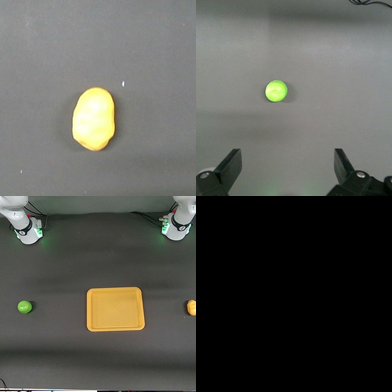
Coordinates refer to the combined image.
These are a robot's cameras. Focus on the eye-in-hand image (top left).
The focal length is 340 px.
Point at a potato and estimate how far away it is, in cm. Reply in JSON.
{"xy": [94, 119], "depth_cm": 49.0}
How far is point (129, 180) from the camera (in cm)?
55.7
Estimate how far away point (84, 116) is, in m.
0.492
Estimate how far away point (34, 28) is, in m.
0.518
